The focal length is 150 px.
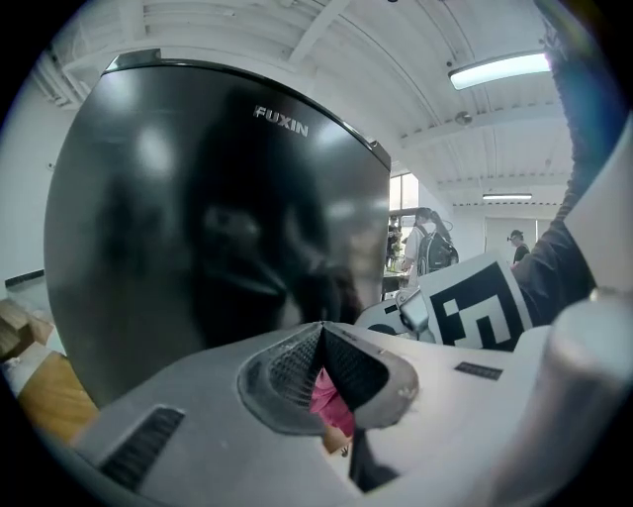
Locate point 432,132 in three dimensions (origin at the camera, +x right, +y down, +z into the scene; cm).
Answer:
(158.1, -164.3, 146.6)

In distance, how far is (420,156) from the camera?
2.138 meters

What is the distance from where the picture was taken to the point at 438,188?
295.8 cm

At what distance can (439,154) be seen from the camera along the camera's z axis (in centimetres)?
197.5

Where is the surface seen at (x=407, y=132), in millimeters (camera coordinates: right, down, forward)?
(1329, -1768, 1715)

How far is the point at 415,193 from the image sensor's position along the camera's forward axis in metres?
5.143

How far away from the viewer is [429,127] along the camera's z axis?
57.88 inches

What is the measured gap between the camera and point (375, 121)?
152.1 cm

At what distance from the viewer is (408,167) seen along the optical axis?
225.5cm

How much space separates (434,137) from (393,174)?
508.1 cm

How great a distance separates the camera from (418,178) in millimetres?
2525

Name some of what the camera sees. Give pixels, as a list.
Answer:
- cloth (326, 395)
